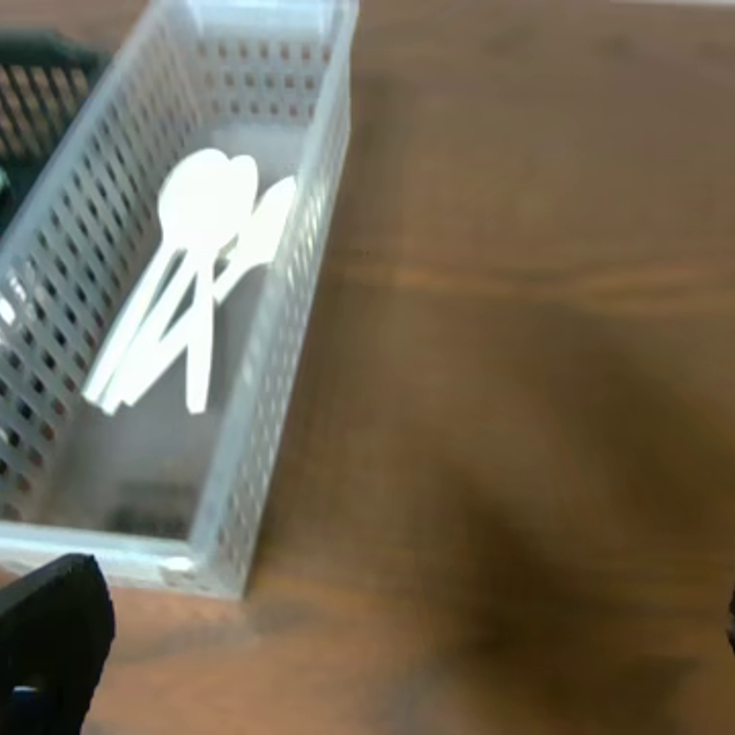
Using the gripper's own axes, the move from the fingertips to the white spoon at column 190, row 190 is 13 centimetres left, 0 centimetres up and 32 centimetres forward.
